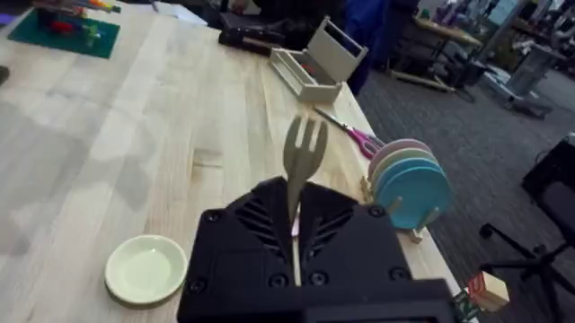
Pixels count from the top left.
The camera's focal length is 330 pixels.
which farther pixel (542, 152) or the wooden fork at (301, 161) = Pixel (542, 152).
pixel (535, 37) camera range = 559 centimeters.
